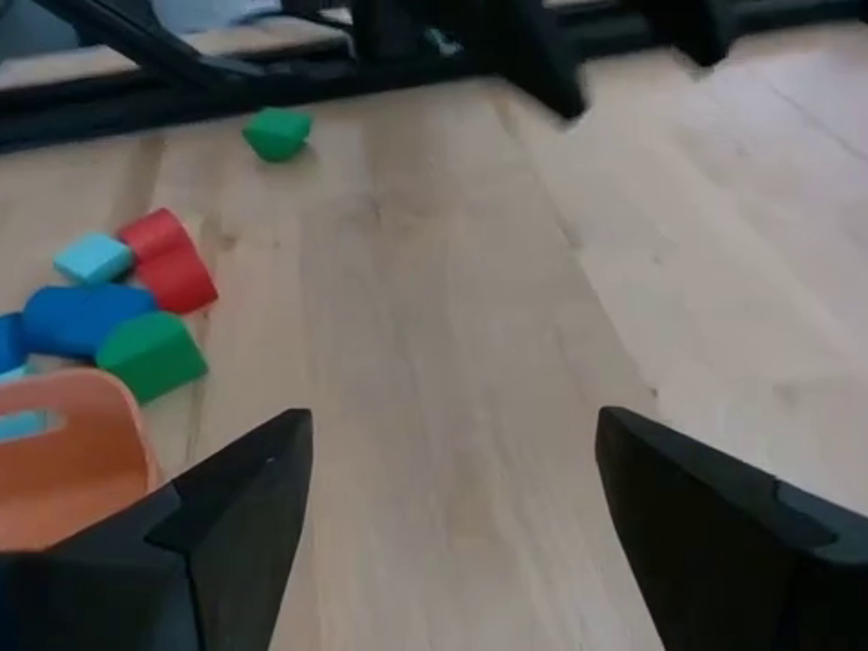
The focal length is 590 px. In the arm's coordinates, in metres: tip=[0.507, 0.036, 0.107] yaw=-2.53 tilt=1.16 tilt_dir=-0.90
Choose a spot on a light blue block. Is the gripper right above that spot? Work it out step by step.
Light blue block: pixel (8, 429)
Going straight down, the gripper lands at: (484, 628)
Gap right in the picture ~ -0.157 m
Gap up in the picture ~ 0.054 m
Picture right, in the arm's axes = (cos(yaw), sin(yaw)) = (cos(-2.53), sin(-2.53)) = (-0.819, -0.574)
Picture up, in the arm's axes = (-sin(yaw), cos(yaw)) = (0.574, -0.819)
Move = gap right * picture right + gap up * picture up = -0.157 * (-0.819, -0.574) + 0.054 * (0.574, -0.819) = (0.160, 0.046) m
Target = tip + move = (0.507, 0.036) + (0.160, 0.046) = (0.667, 0.082) m
Distance to move = sqrt(0.160**2 + 0.046**2) = 0.166 m
Lined up (within 0.02 m)? 0.166 >= 0.02, so no
